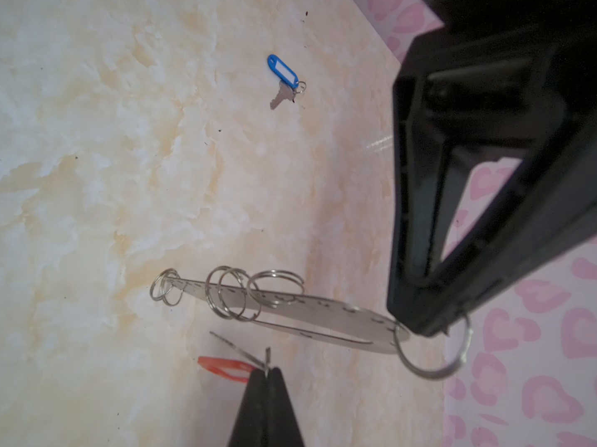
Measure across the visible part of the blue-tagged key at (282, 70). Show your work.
Actual size ≈ 4.8 cm
Edge pixels: (268, 57), (298, 85)
Apparent size = √((298 - 268)² + (85 - 57)²) = 41 px
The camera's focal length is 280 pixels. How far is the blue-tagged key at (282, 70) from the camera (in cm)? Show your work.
Distance = focal length × actual size / apparent size = 280 × 4.8 / 41 = 32.8 cm
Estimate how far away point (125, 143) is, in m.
0.23
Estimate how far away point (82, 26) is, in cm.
21.9
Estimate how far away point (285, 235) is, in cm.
31.1
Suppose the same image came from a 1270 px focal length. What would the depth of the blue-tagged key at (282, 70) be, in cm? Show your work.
Distance = focal length × actual size / apparent size = 1270 × 4.8 / 41 = 148.7 cm
